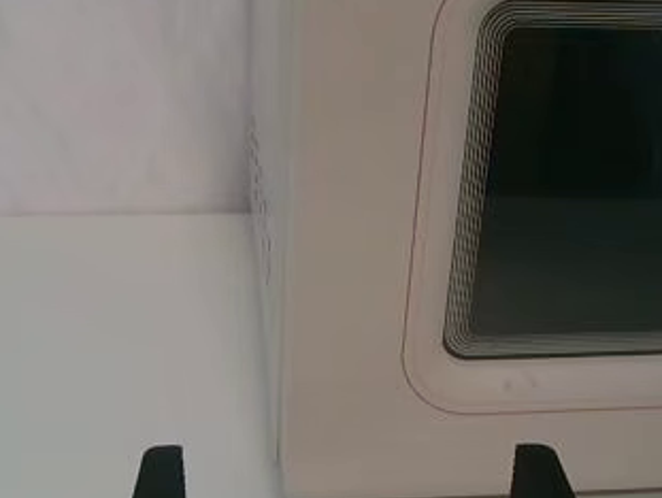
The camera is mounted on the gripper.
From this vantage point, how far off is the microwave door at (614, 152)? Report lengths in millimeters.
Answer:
271 mm
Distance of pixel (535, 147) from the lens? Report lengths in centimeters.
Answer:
26.5 cm
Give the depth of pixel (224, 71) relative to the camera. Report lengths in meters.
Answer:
0.537 m
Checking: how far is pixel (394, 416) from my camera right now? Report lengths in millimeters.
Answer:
300 mm
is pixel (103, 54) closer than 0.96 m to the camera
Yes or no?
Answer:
Yes
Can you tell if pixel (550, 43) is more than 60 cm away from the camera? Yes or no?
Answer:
No
